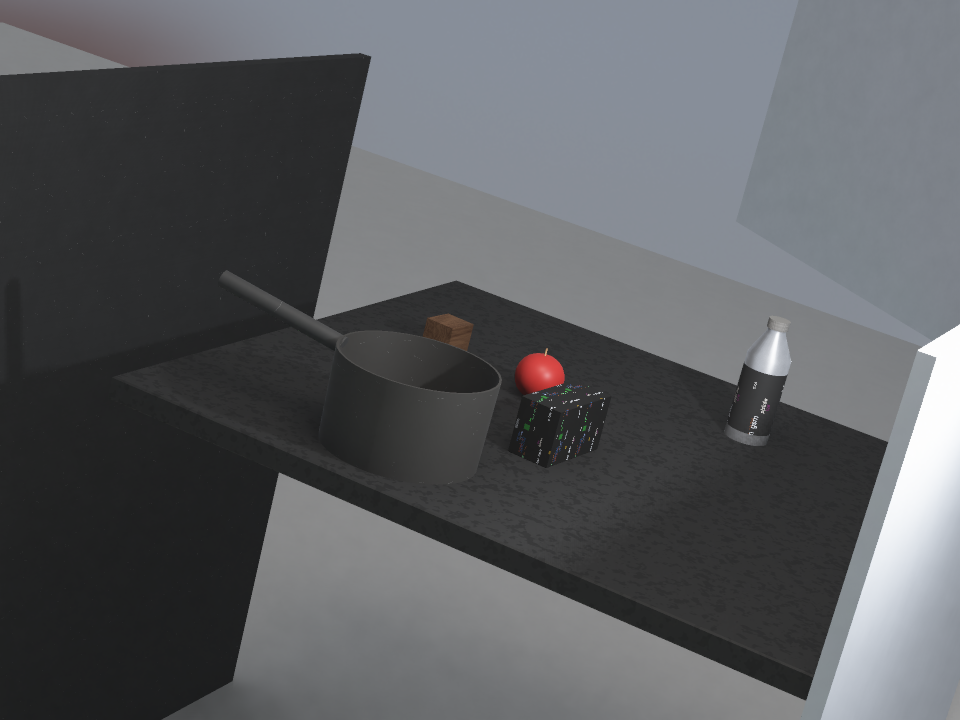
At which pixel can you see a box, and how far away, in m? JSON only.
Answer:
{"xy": [559, 423], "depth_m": 2.460}

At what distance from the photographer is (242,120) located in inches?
115.94

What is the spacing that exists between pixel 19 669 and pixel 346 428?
2.846 feet

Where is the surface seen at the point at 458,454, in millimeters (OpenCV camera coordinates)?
(-25, 109, 2337)

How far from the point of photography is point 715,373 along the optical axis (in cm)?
611.1

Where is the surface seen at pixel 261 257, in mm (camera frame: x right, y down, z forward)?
(-338, -159, 3130)

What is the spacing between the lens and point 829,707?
2.09m

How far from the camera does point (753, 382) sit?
8.967 ft

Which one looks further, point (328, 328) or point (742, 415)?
point (742, 415)

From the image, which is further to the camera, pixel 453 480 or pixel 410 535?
pixel 410 535

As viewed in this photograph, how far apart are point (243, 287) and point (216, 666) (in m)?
1.23

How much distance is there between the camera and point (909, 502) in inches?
82.32

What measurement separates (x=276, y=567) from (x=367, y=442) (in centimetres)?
177.9

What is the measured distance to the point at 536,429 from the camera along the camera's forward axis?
2475 mm

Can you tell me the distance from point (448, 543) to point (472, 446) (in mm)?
149

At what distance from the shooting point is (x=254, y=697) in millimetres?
3511

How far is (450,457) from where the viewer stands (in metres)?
2.33

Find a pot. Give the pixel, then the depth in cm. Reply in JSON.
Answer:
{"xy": [390, 410], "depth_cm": 229.5}

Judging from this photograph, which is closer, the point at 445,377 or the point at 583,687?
the point at 445,377
